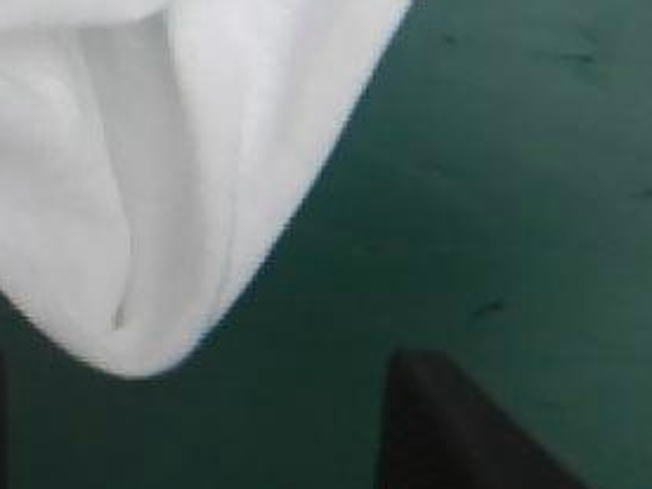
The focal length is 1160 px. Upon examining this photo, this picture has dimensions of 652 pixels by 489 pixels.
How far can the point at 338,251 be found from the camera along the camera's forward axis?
0.596ft

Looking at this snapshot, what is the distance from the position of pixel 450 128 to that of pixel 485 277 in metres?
0.023

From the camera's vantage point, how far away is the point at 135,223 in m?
0.163

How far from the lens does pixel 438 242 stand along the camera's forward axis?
0.181 meters

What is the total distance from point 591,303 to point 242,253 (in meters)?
0.054

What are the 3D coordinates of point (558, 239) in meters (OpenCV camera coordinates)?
(0.034, -0.001, 0.181)

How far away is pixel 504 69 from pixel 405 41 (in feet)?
0.050

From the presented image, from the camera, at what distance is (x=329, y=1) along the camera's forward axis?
0.164 meters

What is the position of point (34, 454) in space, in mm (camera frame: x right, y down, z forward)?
(-47, 34, 188)

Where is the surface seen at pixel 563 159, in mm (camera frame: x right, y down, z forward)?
(35, -13, 179)

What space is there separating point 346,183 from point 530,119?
0.094 feet

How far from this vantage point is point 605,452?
0.617 feet

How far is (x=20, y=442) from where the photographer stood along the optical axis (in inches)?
7.37

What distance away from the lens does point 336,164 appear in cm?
17.9

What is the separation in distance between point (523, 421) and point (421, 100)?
0.169 ft

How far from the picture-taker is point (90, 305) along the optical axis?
0.163 m

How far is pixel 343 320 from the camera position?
0.184m

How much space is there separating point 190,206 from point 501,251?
0.050 metres
